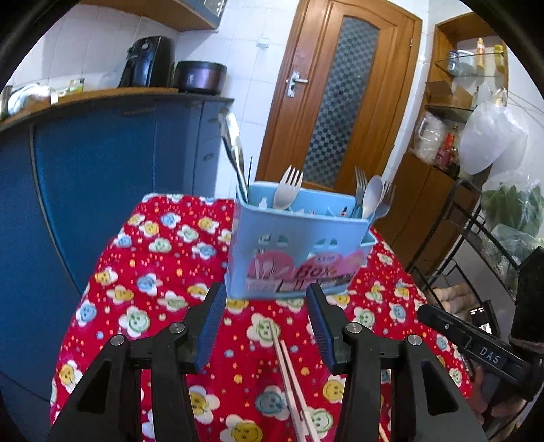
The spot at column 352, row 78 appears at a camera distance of 0.986 m.
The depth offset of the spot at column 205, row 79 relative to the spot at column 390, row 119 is -0.203 m.
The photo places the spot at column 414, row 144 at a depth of 0.961 m.
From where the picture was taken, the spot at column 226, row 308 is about 0.232 m away.
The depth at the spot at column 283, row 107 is 1.156 m.
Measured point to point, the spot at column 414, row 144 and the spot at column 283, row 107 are 0.855 m apart.
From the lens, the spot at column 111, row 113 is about 0.361 m away.
